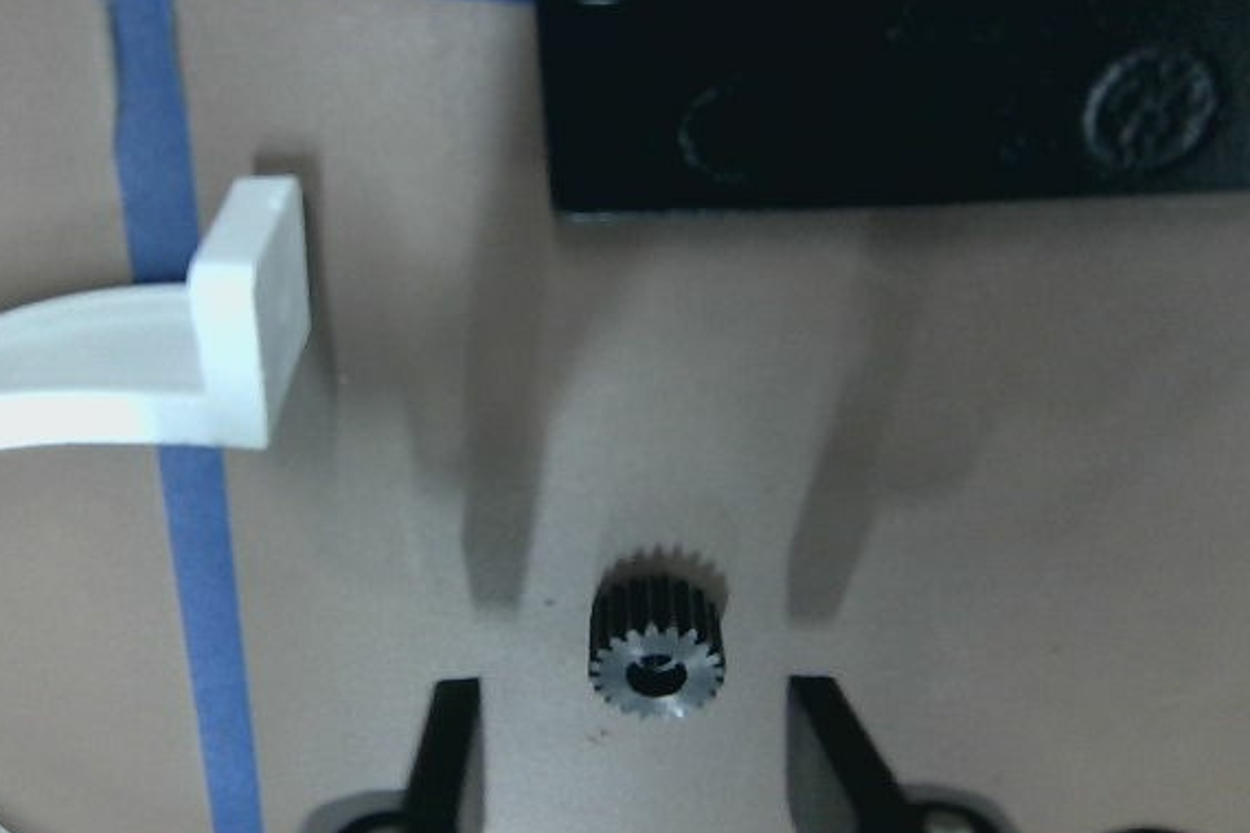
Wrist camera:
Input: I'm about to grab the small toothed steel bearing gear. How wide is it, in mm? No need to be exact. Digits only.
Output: 20
